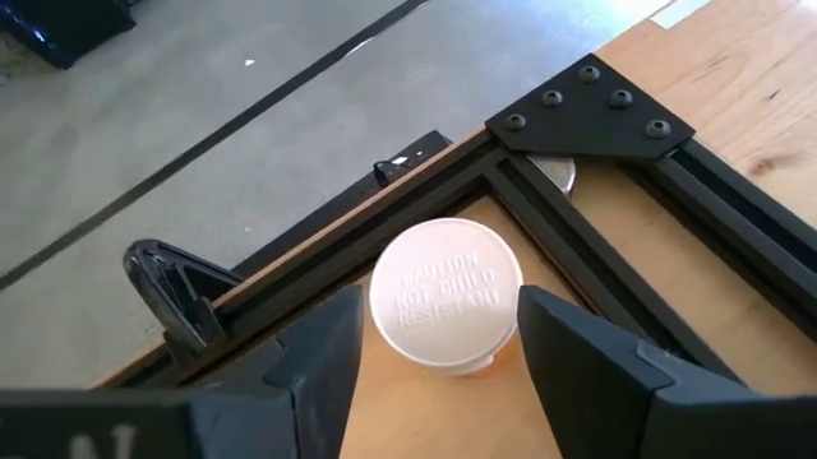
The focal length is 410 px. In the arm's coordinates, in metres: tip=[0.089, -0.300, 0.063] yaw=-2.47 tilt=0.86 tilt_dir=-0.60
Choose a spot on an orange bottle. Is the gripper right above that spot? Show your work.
Orange bottle: at (447, 296)
Going straight down, the gripper lands at: (453, 306)
Offset right in the picture: about -0.001 m
Offset up in the picture: about 0.003 m
Picture right, in the arm's axes = (cos(yaw), sin(yaw)) = (cos(-2.47), sin(-2.47)) = (-0.783, -0.622)
Picture up, in the arm's axes = (-sin(yaw), cos(yaw)) = (0.622, -0.783)
Move = offset right * picture right + offset up * picture up = -0.001 * (-0.783, -0.622) + 0.003 * (0.622, -0.783) = (0.003, -0.002) m
Goal = tip + move = (0.089, -0.300) + (0.003, -0.002) = (0.092, -0.302) m
Distance to move = sqrt(0.003^2 + (-0.002)^2) = 0.004 m
Lined up (within 0.02 m)? 0.004 < 0.02, so yes
